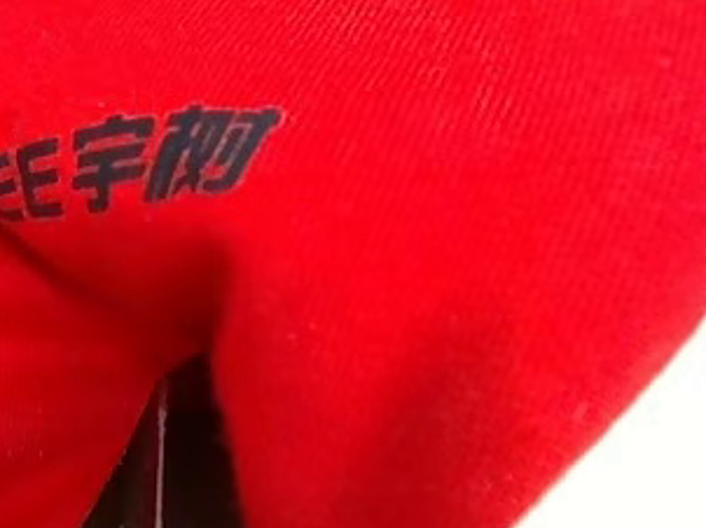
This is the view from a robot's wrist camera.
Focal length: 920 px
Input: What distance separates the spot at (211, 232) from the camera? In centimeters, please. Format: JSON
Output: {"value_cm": 7.1}
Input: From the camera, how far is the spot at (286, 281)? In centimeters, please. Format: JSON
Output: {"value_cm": 6.5}
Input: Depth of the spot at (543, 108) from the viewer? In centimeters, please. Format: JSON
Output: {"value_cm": 6.4}
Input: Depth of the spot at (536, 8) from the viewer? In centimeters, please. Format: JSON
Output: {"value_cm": 6.7}
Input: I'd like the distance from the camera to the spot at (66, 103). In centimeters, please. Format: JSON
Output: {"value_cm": 7.8}
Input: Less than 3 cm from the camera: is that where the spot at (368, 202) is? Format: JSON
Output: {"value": false}
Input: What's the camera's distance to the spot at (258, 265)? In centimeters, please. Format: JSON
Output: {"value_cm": 6.7}
